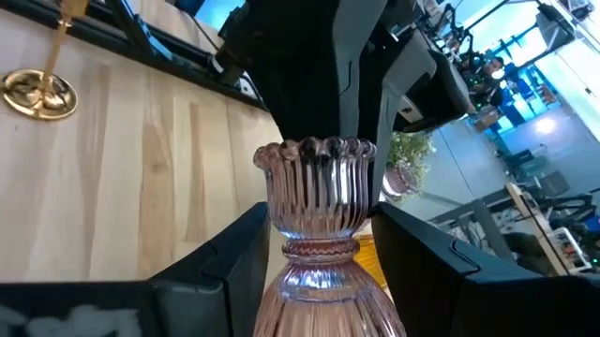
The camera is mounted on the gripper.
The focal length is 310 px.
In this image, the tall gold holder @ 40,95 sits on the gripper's left.
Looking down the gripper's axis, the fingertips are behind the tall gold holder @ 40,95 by 9.4 inches.
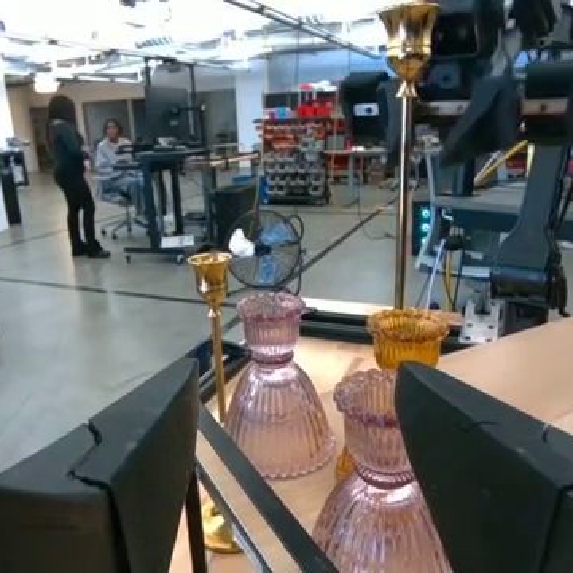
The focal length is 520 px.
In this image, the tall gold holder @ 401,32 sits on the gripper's right.
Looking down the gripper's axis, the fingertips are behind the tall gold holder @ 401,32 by 7.4 inches.
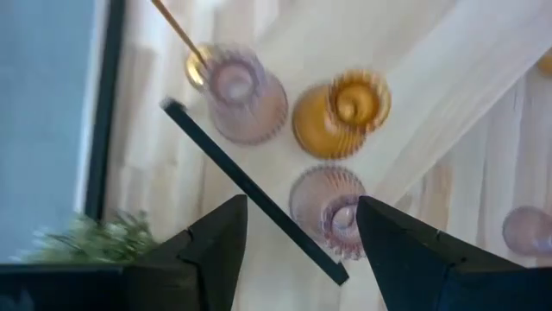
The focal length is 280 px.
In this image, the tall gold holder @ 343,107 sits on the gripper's right.
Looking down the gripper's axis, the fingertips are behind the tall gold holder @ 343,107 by 3.0 inches.
